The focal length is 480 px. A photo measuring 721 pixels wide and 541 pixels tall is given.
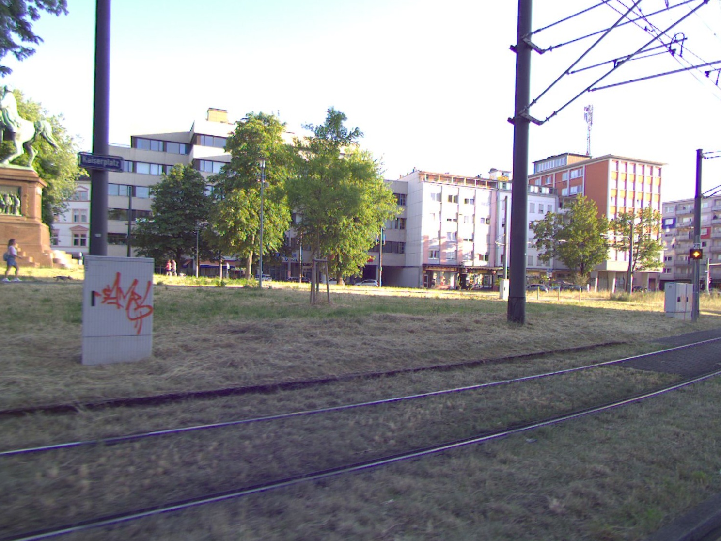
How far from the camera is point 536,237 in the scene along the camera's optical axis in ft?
259

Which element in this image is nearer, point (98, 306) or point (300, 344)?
point (98, 306)

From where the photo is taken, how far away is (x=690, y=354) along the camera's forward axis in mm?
9899

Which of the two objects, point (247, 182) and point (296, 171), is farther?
point (247, 182)

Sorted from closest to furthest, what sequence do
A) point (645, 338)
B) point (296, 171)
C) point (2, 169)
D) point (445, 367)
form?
point (445, 367) → point (645, 338) → point (296, 171) → point (2, 169)

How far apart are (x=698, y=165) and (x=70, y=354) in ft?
82.0

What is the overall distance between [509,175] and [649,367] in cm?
558

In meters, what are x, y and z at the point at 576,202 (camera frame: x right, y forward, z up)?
(32.98, 75.56, 9.93)

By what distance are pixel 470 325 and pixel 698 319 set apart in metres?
12.4

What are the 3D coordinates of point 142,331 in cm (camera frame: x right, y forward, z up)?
(-295, 625, -80)

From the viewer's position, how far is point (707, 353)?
9858 millimetres

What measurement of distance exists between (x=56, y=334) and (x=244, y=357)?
122 inches

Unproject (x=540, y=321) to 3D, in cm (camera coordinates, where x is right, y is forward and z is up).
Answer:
(436, 1192, -120)

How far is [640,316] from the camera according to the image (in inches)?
629

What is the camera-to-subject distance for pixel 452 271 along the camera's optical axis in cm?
7944

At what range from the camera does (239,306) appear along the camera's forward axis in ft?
38.5

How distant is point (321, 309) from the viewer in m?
11.9

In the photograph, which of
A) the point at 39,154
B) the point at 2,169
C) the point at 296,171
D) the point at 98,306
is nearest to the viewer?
the point at 98,306

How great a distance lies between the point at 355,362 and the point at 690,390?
4496 mm

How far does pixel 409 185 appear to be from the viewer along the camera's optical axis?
8043cm

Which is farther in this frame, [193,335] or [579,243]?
[579,243]

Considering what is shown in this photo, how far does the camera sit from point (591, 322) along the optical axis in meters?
13.0

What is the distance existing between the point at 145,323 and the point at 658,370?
7890mm
